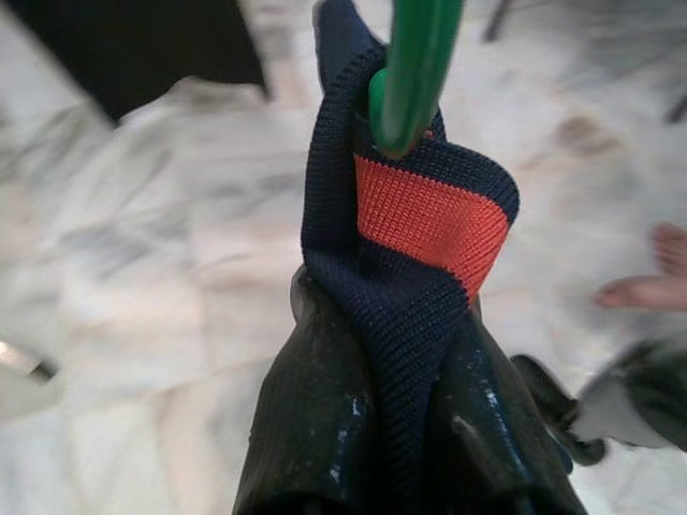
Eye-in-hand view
The front-to-back separation from pixel (407, 152) back to pixel (592, 206) is 771 millimetres.
In camera coordinates, pixel (236, 363) has a depth of 744 millimetres.
The estimated depth of pixel (617, 56) from the camera is 919 millimetres.
Measured from the camera, pixel (362, 351) is 62 millimetres away.
The distance separating pixel (362, 351) and pixel (407, 152) is roughly 29 millimetres.
A straight line from pixel (530, 258) to pixel (617, 56) would be 504 millimetres long.
Pixel (578, 368) has a depth from the camera of 725 millimetres.
